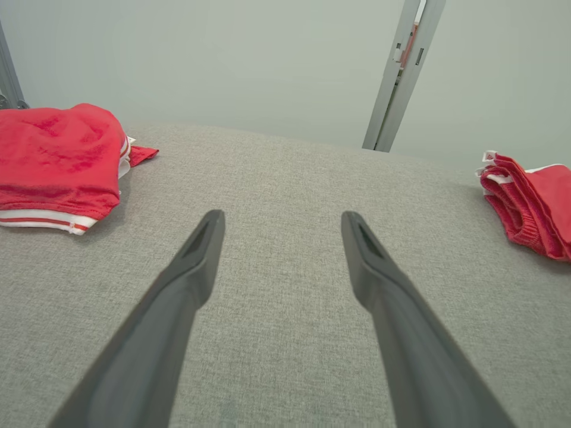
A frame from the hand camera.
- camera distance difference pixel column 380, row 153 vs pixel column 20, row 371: 29.6 centimetres
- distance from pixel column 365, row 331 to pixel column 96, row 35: 85.8 centimetres
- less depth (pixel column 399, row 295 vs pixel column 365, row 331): Pixel column 399, row 295
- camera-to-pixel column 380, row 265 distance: 8.3 centimetres
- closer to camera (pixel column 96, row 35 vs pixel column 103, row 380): Pixel column 103, row 380
